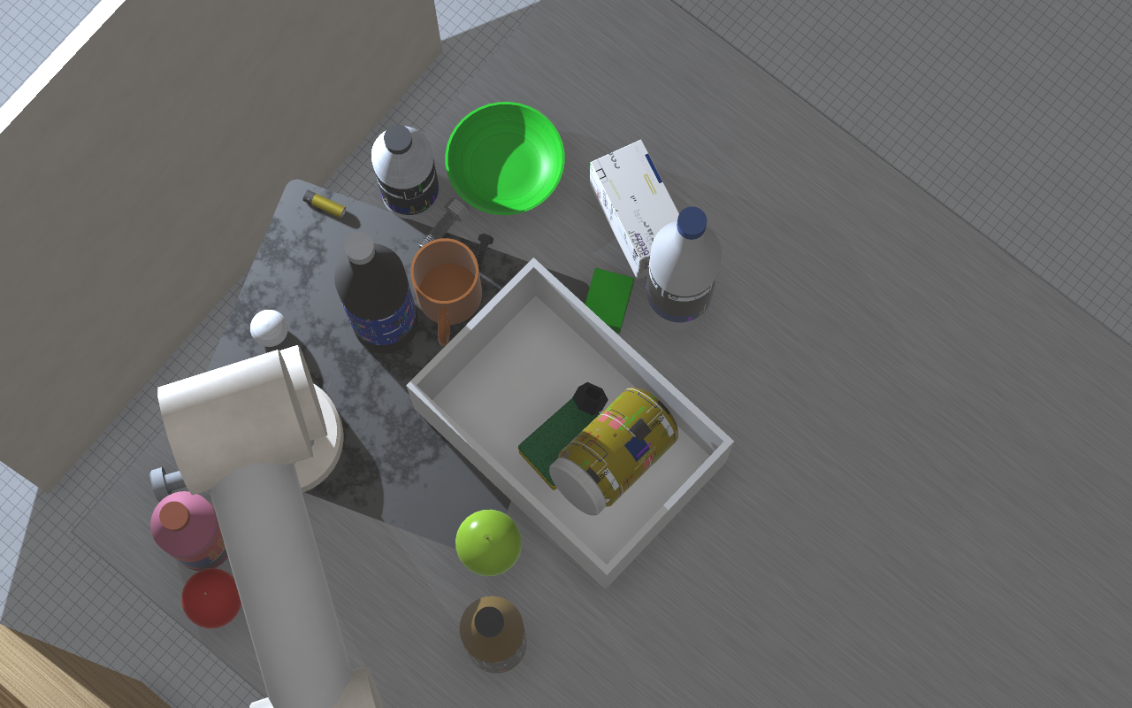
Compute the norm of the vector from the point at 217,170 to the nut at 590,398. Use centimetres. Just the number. 85
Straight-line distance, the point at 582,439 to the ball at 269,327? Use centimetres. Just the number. 39
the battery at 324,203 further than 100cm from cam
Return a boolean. True
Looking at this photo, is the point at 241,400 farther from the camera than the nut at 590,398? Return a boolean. False
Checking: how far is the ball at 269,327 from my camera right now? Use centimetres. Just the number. 231
